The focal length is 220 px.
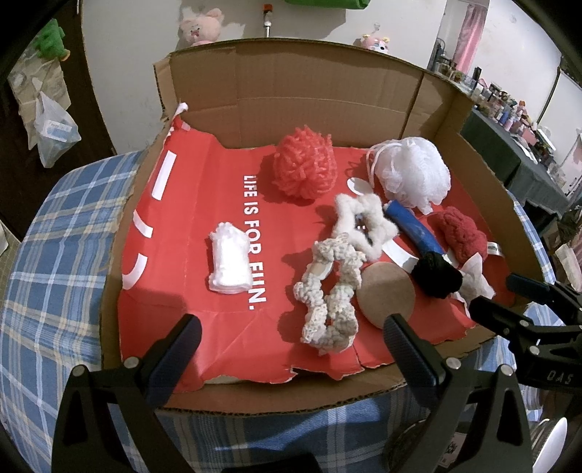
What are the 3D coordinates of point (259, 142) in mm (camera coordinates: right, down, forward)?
(-39, -134, 246)

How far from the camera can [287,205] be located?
20.5cm

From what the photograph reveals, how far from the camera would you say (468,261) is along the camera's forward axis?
0.169 meters

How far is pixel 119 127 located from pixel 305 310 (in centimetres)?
143.0

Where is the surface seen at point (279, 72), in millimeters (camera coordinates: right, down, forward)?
(-12, -181, 172)

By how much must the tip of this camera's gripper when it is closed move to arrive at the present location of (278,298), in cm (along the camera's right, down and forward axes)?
(-1.0, -0.1, 2.9)

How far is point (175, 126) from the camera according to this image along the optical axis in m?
0.180

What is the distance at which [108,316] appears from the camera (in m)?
0.083

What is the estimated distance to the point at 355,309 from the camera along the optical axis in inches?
6.09

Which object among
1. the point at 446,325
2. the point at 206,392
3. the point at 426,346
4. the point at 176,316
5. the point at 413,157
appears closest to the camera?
the point at 426,346

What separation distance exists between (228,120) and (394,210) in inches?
7.95

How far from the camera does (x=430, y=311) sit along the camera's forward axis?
0.160 meters

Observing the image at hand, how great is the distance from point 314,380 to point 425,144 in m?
0.237

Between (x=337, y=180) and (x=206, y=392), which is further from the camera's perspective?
(x=337, y=180)

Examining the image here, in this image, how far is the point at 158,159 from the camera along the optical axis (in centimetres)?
15.0

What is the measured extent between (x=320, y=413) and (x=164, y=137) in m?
0.248

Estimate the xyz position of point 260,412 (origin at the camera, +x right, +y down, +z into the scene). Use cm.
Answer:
(-1.5, 7.9, 8.8)

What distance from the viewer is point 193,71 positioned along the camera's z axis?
0.151 m

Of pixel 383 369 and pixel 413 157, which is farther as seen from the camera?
pixel 413 157

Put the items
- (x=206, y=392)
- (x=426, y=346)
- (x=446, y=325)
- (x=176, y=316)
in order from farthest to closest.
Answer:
(x=446, y=325), (x=176, y=316), (x=206, y=392), (x=426, y=346)

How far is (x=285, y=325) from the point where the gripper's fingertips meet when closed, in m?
0.026

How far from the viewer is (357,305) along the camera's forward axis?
156 millimetres

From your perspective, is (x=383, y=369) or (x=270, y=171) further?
(x=270, y=171)

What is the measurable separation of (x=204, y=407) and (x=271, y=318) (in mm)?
77

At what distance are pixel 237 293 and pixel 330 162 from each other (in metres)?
0.127

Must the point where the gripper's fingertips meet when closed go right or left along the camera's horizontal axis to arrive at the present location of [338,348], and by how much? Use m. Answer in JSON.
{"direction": "right", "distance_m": 0.030}

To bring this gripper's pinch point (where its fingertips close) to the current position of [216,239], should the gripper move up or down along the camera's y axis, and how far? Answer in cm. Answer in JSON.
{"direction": "up", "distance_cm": 4.3}
